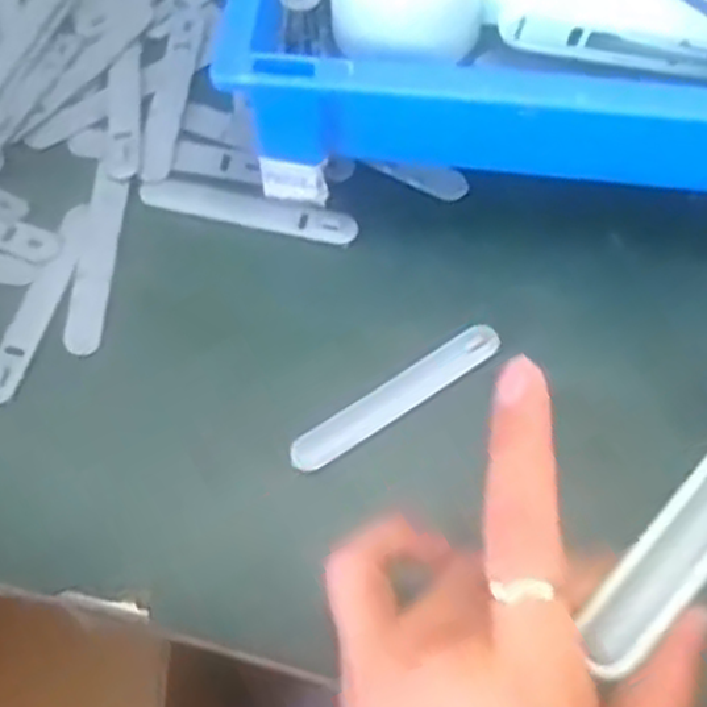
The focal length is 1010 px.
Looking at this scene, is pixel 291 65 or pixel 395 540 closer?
pixel 395 540

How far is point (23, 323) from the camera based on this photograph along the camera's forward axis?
402mm

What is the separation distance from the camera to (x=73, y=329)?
40.3 cm

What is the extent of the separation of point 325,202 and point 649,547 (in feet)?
0.627

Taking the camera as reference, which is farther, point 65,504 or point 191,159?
point 191,159

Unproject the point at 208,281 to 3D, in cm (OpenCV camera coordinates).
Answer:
(-6.0, -3.0, 41.3)

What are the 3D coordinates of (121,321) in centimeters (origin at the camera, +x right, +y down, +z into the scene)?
(-9.4, -1.3, 40.6)

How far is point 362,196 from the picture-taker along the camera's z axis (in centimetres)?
43.2

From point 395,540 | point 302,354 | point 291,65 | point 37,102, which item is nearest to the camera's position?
point 395,540

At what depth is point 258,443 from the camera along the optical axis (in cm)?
38.4

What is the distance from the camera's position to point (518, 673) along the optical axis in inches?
10.64

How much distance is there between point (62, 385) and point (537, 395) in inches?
7.72

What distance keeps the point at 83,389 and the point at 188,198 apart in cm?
9.4

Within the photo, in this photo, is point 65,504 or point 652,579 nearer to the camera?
point 652,579

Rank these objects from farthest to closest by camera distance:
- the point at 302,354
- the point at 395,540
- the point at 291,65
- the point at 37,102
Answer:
1. the point at 37,102
2. the point at 302,354
3. the point at 291,65
4. the point at 395,540

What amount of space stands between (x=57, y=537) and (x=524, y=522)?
18.0 cm

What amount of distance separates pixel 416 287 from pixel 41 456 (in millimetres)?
162

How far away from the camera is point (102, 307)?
40.8 centimetres

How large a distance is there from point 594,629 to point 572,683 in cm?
5.4

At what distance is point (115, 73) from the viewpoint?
45.2 centimetres

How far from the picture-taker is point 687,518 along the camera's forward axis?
13.15 inches

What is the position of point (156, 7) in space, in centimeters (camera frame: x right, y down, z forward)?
(-9.2, -16.2, 46.7)

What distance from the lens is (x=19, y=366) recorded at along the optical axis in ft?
1.298
